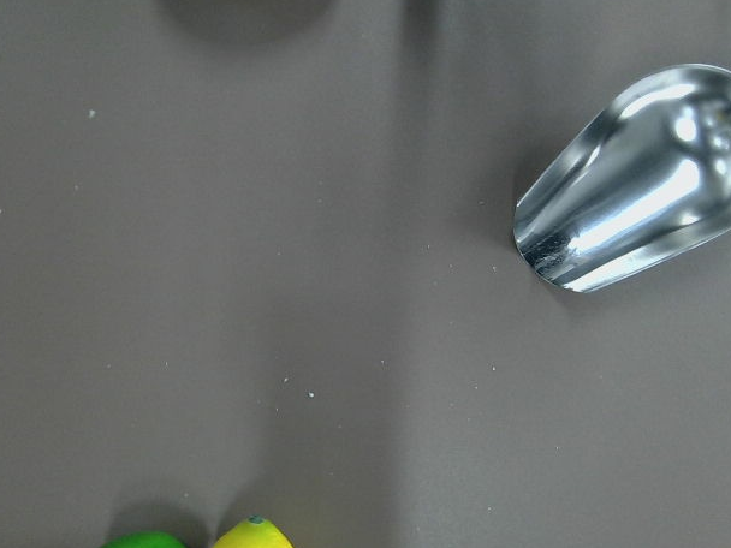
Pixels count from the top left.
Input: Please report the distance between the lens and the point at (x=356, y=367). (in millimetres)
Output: Roughly 364 mm from the viewpoint.
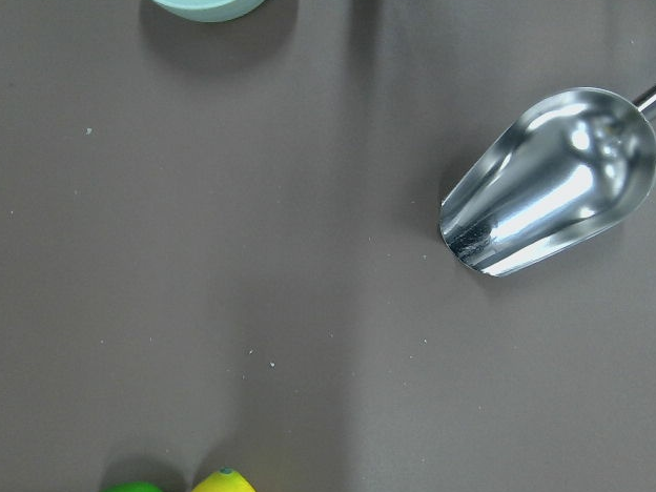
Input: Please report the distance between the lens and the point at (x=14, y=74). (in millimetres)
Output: Roughly 420 mm from the viewpoint.
